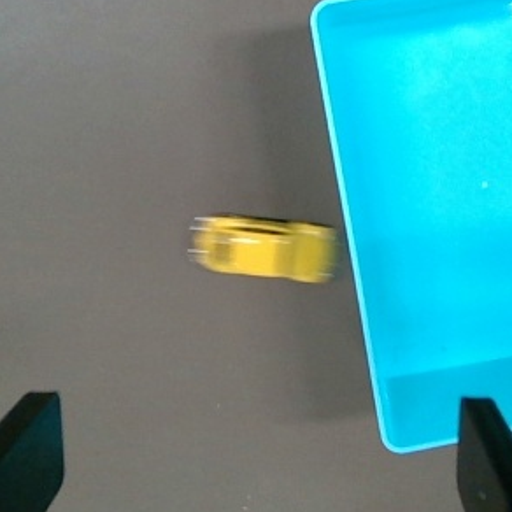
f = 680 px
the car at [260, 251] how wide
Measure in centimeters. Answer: That'd be about 4 cm.
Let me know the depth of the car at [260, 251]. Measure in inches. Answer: Roughly 21 in from the viewpoint.
